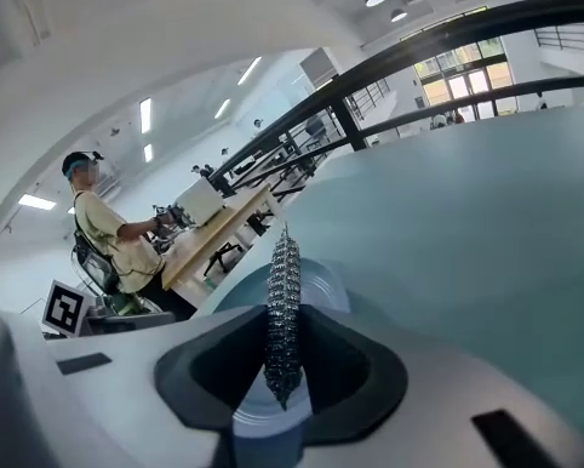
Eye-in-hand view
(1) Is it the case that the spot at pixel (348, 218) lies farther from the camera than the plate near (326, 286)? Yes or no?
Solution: Yes
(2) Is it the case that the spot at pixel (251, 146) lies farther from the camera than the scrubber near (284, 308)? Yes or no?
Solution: Yes
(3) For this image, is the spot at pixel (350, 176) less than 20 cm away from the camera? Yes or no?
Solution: No
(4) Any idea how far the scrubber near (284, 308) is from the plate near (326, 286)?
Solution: The scrubber near (284, 308) and the plate near (326, 286) sit about 155 mm from each other.
